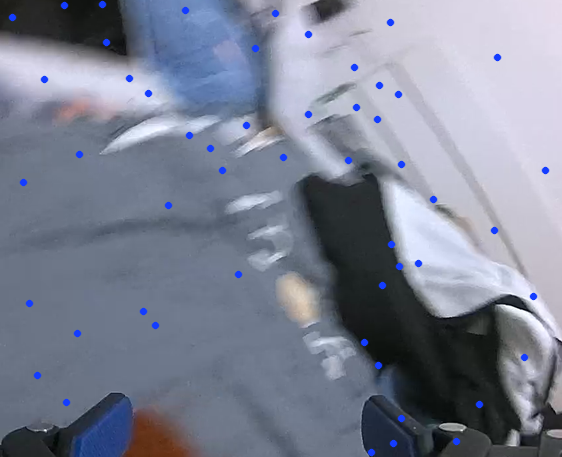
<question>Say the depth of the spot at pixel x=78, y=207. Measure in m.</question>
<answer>Roughly 0.27 metres</answer>
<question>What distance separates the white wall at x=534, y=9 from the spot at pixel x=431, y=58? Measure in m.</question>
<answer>Roughly 0.47 metres</answer>
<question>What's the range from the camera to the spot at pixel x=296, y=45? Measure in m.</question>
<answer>Roughly 0.94 metres</answer>
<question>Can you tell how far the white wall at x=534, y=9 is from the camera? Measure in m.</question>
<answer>Roughly 1.57 metres</answer>
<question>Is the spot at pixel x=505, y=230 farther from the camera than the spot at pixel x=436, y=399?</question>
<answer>Yes</answer>
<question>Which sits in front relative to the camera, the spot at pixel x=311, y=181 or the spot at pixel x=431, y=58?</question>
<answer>The spot at pixel x=311, y=181</answer>
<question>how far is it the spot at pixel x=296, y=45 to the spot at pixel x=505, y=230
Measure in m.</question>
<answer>Roughly 1.15 metres</answer>
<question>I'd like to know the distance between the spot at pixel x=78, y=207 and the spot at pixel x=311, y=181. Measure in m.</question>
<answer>Roughly 0.48 metres</answer>
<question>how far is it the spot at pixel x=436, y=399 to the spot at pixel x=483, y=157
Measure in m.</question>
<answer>Roughly 1.37 metres</answer>
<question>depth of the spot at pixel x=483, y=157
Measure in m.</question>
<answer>Roughly 1.68 metres</answer>
